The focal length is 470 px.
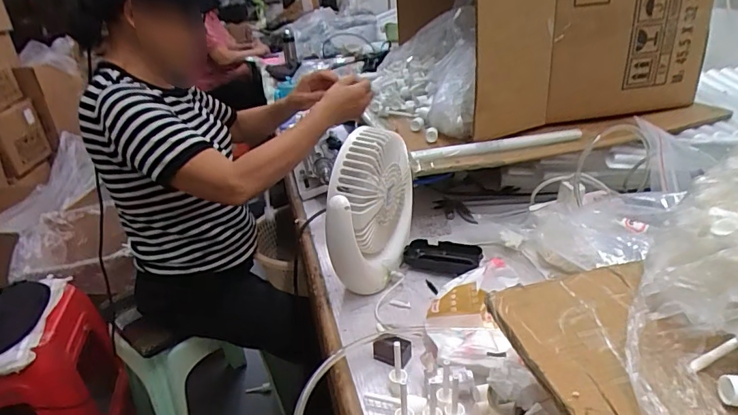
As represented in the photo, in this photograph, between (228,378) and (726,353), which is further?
(228,378)

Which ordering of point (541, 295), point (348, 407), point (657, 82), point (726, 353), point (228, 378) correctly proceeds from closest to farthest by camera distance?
point (726, 353) < point (541, 295) < point (348, 407) < point (657, 82) < point (228, 378)

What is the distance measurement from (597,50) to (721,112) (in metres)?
0.272

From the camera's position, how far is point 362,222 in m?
0.580

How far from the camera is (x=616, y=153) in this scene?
0.824 meters

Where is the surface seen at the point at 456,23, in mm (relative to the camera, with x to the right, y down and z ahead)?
(180, -377, 968)

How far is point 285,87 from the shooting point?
1479mm

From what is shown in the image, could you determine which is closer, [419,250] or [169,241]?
[419,250]

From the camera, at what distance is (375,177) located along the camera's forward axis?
58.3 cm

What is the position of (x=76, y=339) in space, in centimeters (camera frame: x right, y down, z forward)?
(-68.9, 31.1, 111.2)

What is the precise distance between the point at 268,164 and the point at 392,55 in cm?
59.3

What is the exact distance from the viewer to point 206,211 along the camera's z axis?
907 millimetres

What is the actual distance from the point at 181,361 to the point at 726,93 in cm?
133.4

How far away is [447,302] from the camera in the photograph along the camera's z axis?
556 mm

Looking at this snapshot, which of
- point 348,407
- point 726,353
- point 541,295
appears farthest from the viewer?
point 348,407

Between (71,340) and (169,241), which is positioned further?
(71,340)

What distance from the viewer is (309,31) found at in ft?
8.852

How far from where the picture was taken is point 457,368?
502 mm

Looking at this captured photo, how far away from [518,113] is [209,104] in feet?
2.215

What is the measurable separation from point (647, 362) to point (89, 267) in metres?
1.325

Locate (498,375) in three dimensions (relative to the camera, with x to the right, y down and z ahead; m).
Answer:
(0.125, 0.163, 0.457)

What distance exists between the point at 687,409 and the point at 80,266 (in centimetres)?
135.2

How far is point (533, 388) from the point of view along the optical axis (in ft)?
1.431
